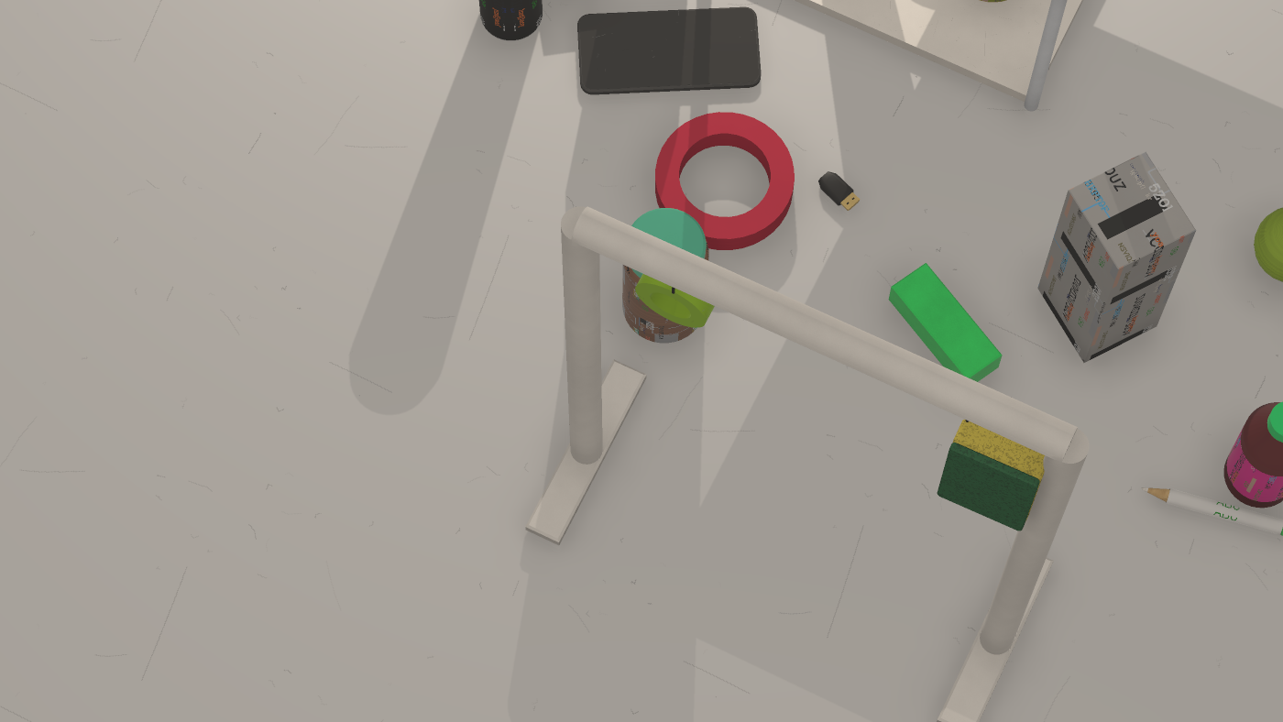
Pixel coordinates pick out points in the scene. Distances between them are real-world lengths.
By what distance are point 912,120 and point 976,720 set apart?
525 mm

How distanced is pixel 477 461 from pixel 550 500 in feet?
0.23

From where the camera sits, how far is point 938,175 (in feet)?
9.07

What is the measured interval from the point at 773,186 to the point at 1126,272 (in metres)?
0.34

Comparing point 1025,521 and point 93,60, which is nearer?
point 1025,521

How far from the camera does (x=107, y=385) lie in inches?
106.02

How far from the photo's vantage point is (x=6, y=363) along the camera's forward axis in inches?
106.27

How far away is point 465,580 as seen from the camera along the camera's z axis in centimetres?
263.5

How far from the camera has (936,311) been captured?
2.69m

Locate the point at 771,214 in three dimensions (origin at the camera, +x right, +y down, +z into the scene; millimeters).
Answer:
(107, -121, 2724)

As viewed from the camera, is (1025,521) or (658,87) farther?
(658,87)

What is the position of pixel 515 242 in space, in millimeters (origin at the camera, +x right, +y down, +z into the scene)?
(-105, -98, 2740)

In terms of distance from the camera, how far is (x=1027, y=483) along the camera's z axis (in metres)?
2.21

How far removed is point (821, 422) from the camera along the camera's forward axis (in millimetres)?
2685

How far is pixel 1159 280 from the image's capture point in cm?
260.2

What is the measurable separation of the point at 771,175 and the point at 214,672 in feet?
2.01
